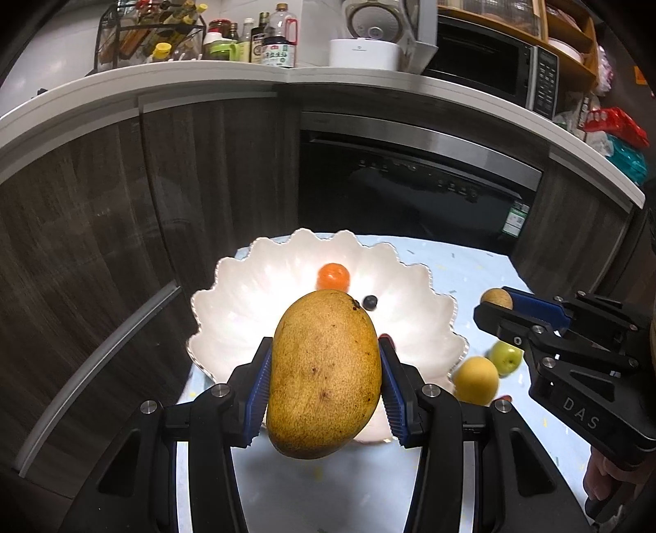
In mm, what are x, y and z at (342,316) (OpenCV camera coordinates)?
(7, 15, 100)

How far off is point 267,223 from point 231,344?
18.75 inches

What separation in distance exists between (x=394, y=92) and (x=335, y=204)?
327 millimetres

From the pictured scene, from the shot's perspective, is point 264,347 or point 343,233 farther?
point 343,233

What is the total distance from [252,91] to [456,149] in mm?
446

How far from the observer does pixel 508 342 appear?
0.108 m

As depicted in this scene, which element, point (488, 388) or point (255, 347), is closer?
point (488, 388)

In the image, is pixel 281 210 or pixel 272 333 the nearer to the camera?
pixel 272 333

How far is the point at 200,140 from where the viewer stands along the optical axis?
0.358 metres

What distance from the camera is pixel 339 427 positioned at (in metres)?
0.080

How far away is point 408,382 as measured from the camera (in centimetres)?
8.2

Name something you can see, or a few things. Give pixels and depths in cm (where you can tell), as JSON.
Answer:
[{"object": "white scalloped bowl", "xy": [229, 312], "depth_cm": 26.8}, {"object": "yellow fruit", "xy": [475, 379], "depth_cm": 20.7}, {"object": "red grape", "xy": [391, 341]}, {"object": "oven", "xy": [410, 193], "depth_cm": 54.0}, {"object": "large yellow mango", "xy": [323, 373], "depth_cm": 8.8}, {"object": "green apple", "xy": [506, 356], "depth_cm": 23.7}]

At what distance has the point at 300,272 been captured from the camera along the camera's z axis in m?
0.344

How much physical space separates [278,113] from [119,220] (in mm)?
445

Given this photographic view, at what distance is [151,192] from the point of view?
31.0cm

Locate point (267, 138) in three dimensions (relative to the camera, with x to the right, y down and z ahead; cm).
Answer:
(-13.6, -33.6, 52.7)

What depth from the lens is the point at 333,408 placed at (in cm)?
8.2

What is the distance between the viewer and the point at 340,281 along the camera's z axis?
0.322m
